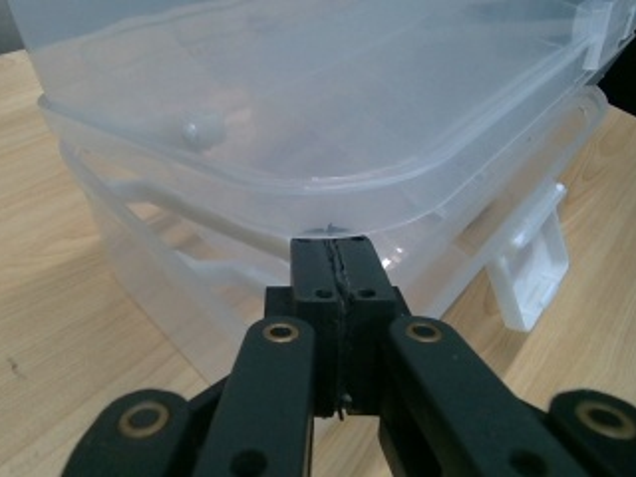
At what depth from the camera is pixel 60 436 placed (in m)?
0.199

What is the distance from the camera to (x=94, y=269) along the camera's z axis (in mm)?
259

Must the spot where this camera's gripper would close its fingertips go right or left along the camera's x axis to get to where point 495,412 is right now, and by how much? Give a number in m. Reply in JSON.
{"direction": "right", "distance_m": 0.022}

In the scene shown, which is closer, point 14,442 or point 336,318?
point 336,318

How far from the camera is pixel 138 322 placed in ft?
0.801

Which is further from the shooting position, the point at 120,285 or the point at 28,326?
the point at 120,285

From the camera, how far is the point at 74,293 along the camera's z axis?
247mm

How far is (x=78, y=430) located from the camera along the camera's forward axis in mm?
202

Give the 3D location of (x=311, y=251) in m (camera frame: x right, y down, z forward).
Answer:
(-0.002, 0.003, 0.102)

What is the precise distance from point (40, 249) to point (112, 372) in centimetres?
10.1

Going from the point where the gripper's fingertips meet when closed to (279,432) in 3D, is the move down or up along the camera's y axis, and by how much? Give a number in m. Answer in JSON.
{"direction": "down", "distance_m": 0.017}

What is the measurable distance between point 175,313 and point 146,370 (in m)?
0.037

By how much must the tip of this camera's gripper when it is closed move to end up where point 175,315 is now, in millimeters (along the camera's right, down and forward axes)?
(-78, 35, 115)

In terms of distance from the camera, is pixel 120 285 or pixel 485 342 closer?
pixel 120 285

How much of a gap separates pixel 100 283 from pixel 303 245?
199 mm

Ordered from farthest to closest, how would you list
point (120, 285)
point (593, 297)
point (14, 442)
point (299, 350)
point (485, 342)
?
1. point (593, 297)
2. point (485, 342)
3. point (120, 285)
4. point (14, 442)
5. point (299, 350)

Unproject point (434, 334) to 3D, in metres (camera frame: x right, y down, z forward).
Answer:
(0.020, 0.016, 0.075)

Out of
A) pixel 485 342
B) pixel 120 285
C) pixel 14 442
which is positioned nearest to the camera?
pixel 14 442

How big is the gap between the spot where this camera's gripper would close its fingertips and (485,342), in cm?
21.2

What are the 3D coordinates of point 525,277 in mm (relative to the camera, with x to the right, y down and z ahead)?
(112, 21, 243)

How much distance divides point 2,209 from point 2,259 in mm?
43

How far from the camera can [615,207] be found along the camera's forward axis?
0.409 meters

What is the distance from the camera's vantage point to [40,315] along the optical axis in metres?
0.234

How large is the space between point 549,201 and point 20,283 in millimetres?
303

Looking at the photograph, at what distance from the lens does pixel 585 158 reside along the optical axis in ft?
1.489

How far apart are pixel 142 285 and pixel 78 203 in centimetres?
10.0

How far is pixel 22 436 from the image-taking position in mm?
195
